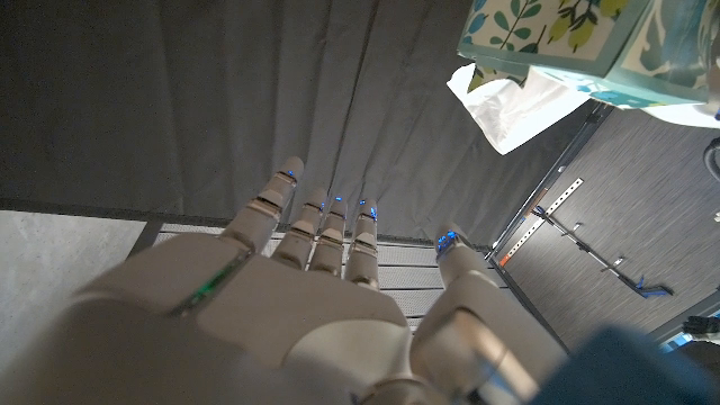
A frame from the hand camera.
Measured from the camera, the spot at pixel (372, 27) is 21 inches away.
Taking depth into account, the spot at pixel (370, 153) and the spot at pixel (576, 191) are 80 inches apart.
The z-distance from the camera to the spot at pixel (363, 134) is 26 inches.
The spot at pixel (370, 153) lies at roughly 28 inches from the camera.
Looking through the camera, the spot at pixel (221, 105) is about 21 inches away.
